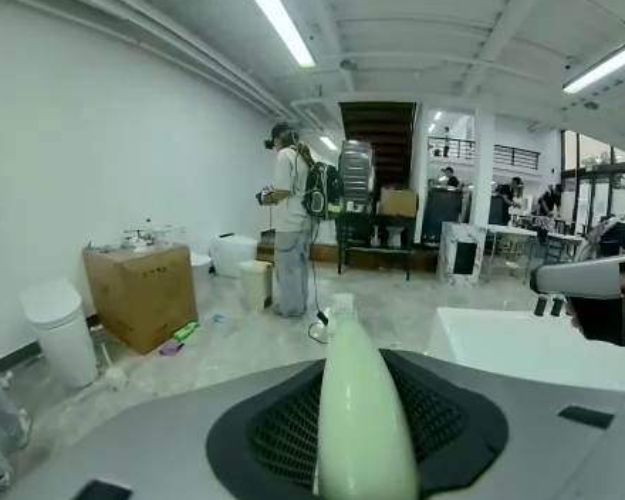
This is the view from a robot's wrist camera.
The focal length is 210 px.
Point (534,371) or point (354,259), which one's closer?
Point (534,371)
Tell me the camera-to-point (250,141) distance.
3.21 m
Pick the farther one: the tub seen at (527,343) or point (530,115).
Point (530,115)
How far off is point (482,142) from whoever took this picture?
2.25 m
